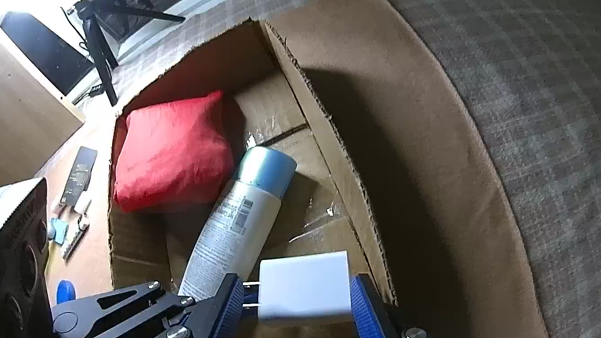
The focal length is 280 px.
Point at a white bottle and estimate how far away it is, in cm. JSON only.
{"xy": [235, 232], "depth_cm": 17.3}
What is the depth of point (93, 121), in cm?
39.4
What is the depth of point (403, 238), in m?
0.168
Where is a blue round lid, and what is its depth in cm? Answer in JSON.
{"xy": [267, 169], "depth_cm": 18.2}
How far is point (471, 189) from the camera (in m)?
0.160
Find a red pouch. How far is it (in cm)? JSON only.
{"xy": [175, 157], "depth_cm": 18.2}
